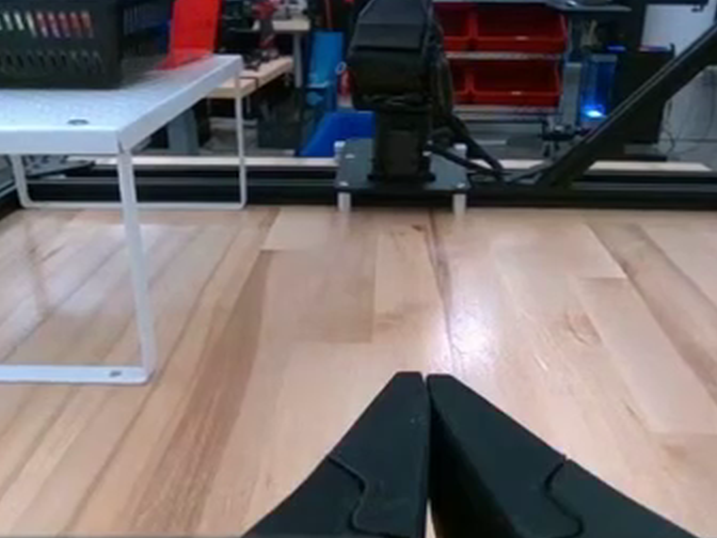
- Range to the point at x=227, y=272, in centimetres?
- roughly 51.7 cm
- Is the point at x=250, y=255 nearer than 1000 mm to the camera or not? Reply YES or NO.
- YES
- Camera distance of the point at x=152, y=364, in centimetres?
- roughly 37.5 cm
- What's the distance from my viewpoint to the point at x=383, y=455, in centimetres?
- roughly 7.6 cm
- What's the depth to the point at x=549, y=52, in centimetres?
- roughly 352.1 cm
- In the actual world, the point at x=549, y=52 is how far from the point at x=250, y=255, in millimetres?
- roughly 3335 mm
